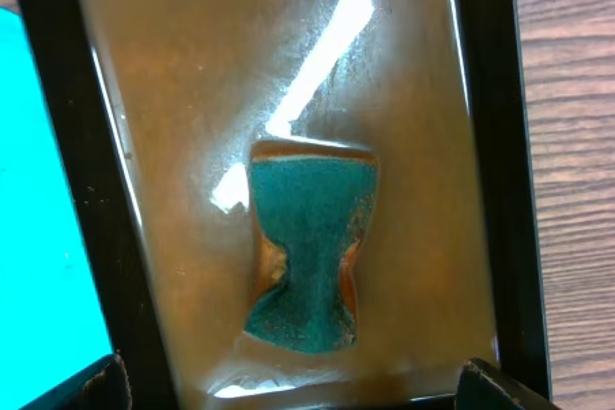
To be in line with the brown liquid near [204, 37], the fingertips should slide 1.6 inches left.
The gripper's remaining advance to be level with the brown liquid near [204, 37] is 5.9 inches.
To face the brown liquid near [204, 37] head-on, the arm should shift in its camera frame up.
